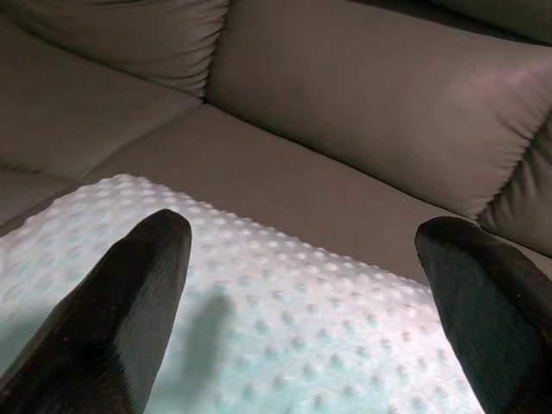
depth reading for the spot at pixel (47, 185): 49.8 centimetres
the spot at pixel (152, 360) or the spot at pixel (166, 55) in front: the spot at pixel (152, 360)
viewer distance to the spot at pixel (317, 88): 59.4 centimetres
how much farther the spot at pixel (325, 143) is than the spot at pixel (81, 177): 9.6 centimetres
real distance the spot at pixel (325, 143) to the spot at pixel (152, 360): 56.9 centimetres
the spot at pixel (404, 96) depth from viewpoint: 55.8 centimetres
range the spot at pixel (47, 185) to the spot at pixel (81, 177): 4.5 centimetres
